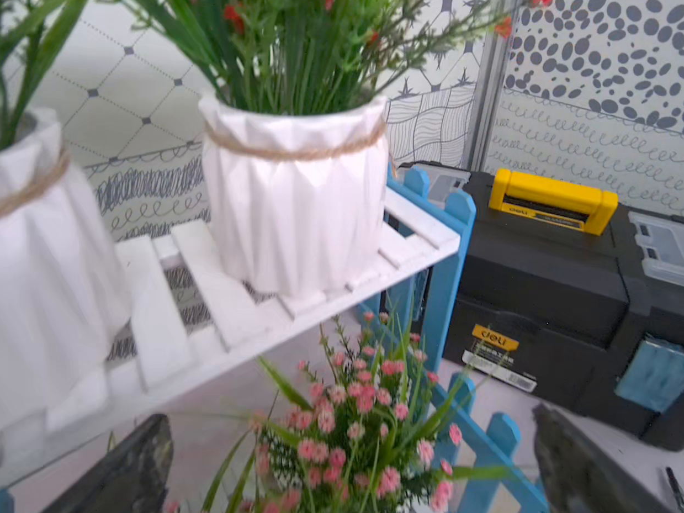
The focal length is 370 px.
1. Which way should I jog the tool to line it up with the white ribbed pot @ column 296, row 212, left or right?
left
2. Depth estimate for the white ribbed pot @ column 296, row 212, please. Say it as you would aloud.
fifteen centimetres
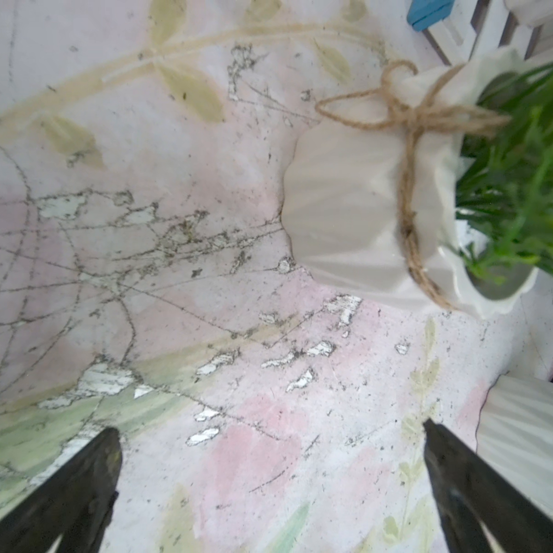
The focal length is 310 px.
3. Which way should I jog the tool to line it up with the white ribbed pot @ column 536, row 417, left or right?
right
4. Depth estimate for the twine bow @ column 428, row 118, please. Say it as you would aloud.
nine centimetres
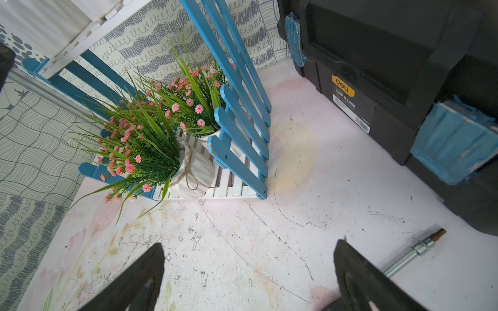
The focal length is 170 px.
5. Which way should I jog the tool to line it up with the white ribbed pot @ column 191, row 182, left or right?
left
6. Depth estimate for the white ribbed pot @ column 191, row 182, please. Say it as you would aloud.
thirty-one centimetres
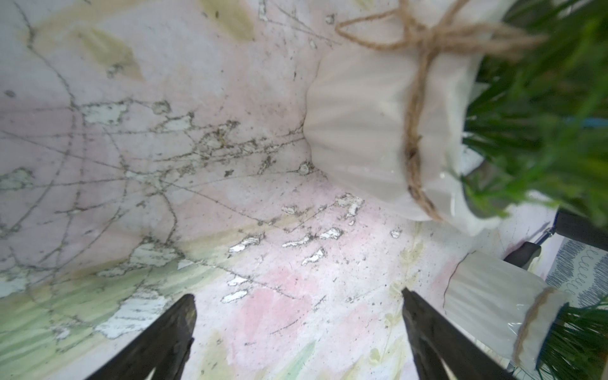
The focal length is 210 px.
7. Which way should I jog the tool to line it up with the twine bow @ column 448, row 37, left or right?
right
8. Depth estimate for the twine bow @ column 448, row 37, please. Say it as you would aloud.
six centimetres
